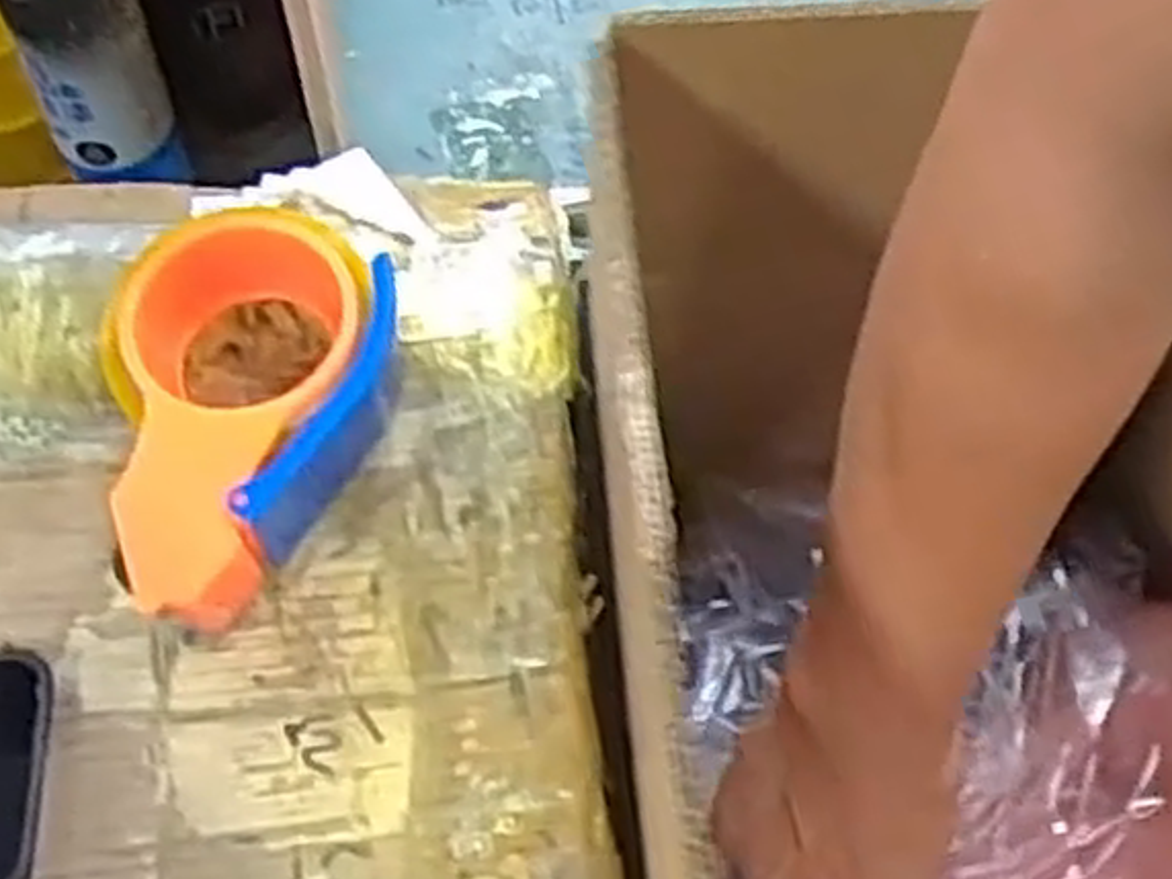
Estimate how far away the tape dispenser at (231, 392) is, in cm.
53.2
